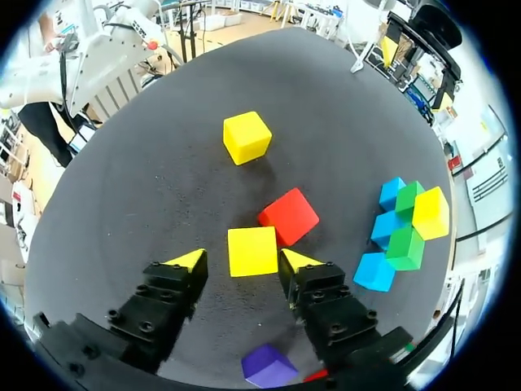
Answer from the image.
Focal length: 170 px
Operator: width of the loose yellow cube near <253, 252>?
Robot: 30 millimetres
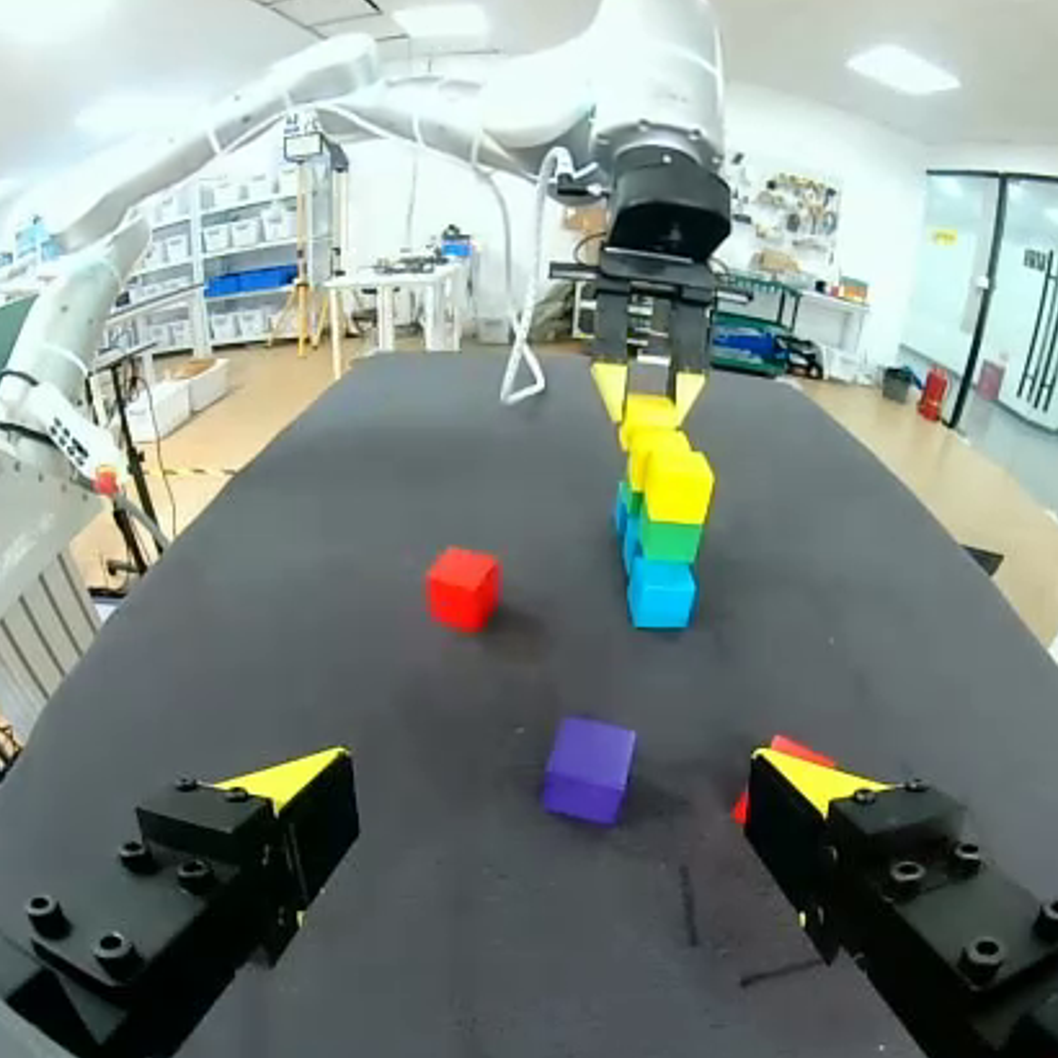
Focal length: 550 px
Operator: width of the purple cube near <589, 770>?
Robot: 30 millimetres
